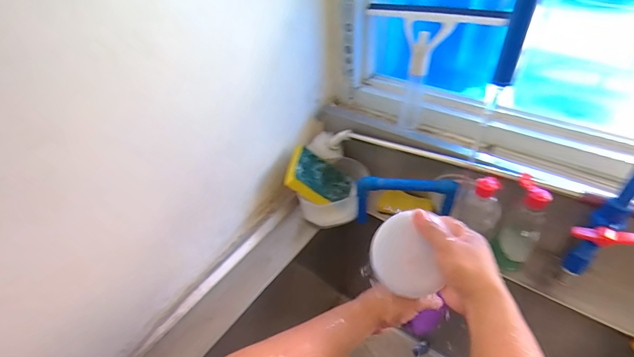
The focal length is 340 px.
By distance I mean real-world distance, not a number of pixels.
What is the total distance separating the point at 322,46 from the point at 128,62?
50.0 centimetres

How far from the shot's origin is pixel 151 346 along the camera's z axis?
50.8cm

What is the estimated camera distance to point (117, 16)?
22.2 centimetres

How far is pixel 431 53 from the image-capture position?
599 mm

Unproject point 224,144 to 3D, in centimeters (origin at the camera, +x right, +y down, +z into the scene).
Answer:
(-14.7, -5.4, 53.5)

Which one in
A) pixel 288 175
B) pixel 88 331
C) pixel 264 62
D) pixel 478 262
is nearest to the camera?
pixel 478 262

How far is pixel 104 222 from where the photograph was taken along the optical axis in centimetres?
41.6

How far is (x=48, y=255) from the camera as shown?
1.256 feet

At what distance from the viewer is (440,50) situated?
596 mm

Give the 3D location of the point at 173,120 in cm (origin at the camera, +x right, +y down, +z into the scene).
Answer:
(-16.8, -6.7, 39.3)

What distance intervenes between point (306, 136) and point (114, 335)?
1.612ft

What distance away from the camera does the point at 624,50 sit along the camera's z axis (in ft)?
2.10

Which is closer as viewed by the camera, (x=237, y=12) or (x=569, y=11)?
(x=237, y=12)

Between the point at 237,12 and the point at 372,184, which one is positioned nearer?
the point at 237,12

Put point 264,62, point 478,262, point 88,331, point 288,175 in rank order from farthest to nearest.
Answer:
point 288,175 → point 264,62 → point 88,331 → point 478,262

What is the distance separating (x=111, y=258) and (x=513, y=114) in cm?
69.9

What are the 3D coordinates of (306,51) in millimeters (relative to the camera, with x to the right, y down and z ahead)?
(-20, -250, 663)

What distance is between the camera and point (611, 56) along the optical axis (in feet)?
2.15

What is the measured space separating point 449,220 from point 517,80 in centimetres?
49.0

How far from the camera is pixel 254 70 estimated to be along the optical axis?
0.55 m

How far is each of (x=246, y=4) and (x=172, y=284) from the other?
448 mm

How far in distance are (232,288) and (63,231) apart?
0.28 meters

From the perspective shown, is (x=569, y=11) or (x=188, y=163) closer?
(x=188, y=163)
